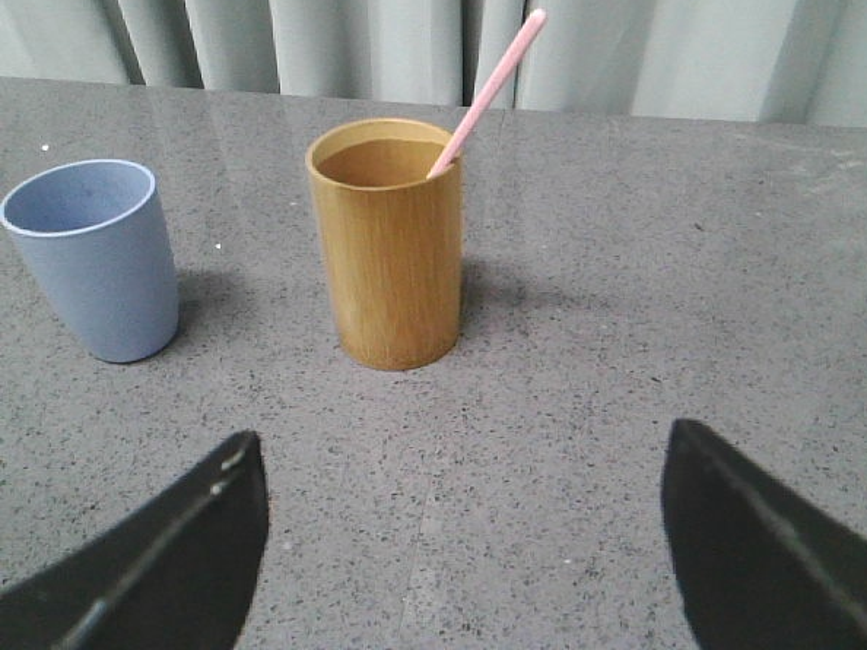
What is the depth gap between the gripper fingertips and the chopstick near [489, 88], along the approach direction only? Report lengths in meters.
0.250 m

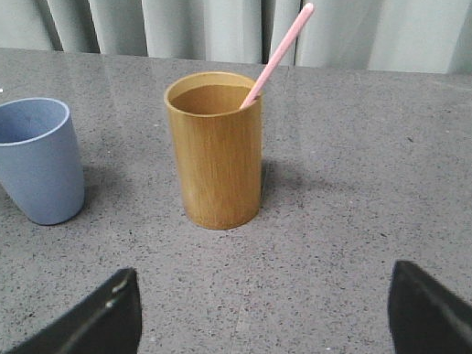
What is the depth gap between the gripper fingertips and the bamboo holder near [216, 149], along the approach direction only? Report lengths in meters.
0.255 m

